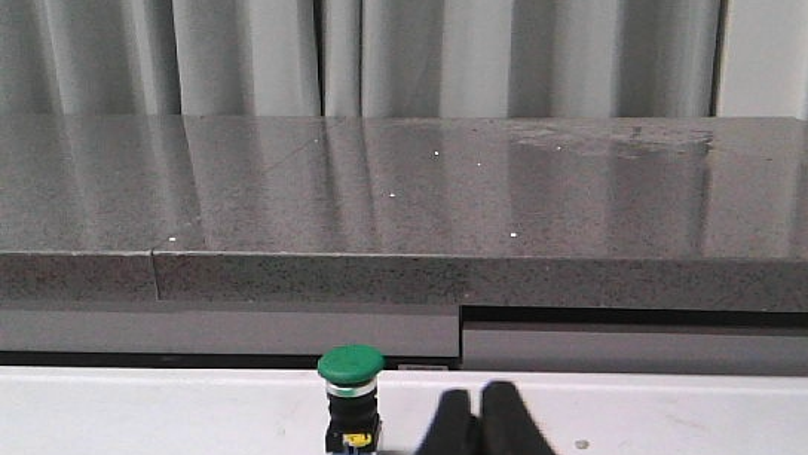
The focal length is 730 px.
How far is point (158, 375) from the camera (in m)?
0.566
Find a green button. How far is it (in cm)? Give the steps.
Pixel: (348, 363)
Opposite edges: (318, 365), (383, 365)
Apparent size = 383 − 318 = 65 px
Real size ≈ 3.8 cm
Depth = focal length × real size ÷ apparent size = 730 × 3.8 ÷ 65 = 42.7 cm
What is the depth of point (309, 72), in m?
1.114
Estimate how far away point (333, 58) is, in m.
1.105
